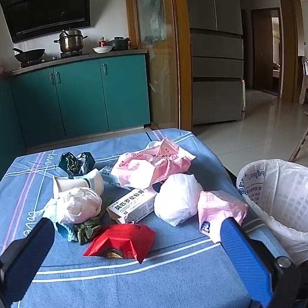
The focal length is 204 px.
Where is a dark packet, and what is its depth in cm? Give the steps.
Position in the image: (75, 163)
Opposite edges: (58, 164), (95, 164)
Span in the image = 95 − 58 = 37 px
True span ≈ 8.4 cm
Distance = focal length × true span ÷ span in the image = 204 × 8.4 ÷ 37 = 46.3 cm
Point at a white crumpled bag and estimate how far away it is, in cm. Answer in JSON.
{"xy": [178, 203], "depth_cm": 27.0}
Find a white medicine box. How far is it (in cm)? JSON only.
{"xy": [133, 209], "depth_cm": 30.3}
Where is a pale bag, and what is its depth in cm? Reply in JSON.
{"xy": [79, 204], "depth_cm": 27.9}
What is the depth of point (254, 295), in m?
0.06
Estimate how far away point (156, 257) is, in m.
0.25
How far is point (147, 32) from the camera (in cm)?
161.4
